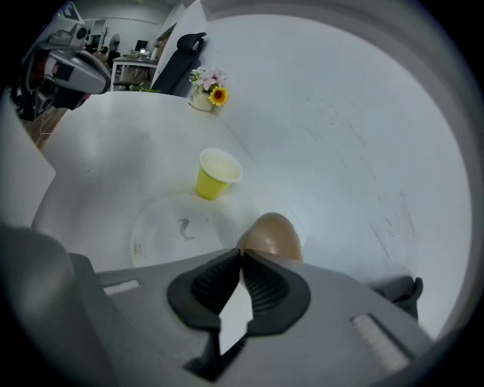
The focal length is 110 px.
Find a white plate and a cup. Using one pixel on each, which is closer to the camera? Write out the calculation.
White plate: pixel (178, 227), depth: about 15.4 cm
Cup: pixel (221, 169), depth: about 20.0 cm
Compare the depths: 15.4 < 20.0
Closer to the camera: white plate
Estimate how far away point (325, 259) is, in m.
0.30
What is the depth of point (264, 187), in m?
0.34
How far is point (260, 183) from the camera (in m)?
0.34
